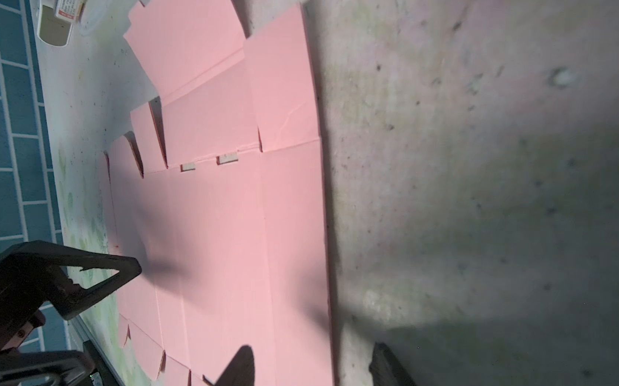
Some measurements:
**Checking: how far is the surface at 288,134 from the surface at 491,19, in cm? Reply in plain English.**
The distance separating the surface at 288,134 and the surface at 491,19 is roughly 7.3 cm.

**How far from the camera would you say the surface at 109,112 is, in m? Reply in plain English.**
Looking through the camera, the surface at 109,112 is about 0.262 m away.

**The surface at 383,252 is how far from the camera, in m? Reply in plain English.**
Looking through the camera, the surface at 383,252 is about 0.090 m away.

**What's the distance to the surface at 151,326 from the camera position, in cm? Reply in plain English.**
The estimated depth of the surface at 151,326 from the camera is 23.3 cm.

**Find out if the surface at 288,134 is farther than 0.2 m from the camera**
nope

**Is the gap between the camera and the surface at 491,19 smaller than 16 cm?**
yep

